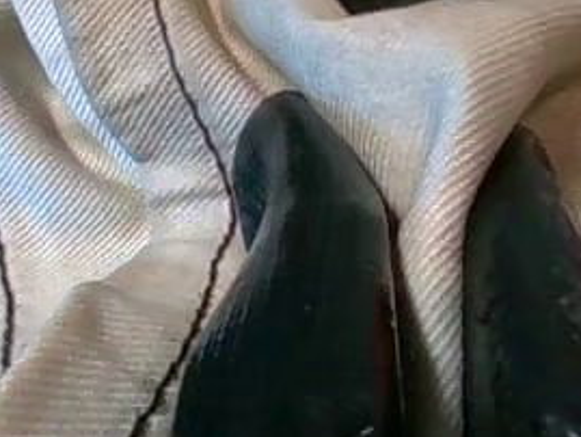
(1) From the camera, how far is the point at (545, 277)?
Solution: 6.5 centimetres
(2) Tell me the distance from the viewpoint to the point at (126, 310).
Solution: 9.2 centimetres
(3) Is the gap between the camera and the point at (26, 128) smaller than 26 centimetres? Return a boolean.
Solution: true
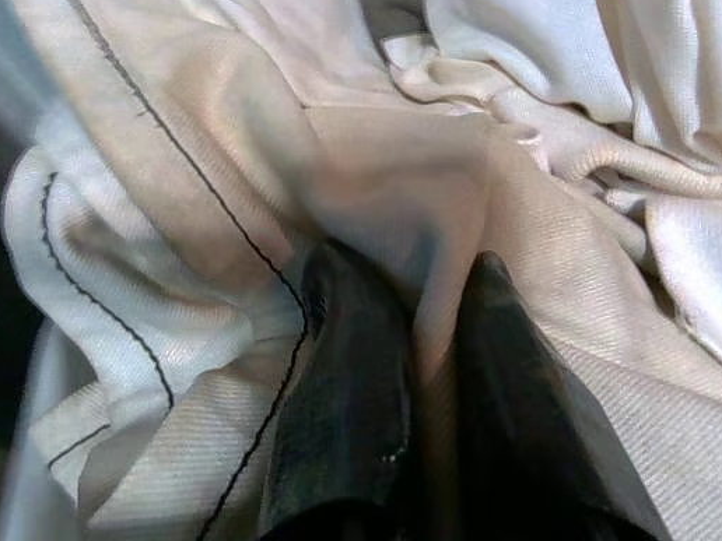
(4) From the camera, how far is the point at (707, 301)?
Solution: 11.1 centimetres
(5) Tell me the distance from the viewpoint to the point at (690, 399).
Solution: 8.6 centimetres
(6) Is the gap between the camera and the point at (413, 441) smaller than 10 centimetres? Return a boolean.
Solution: true
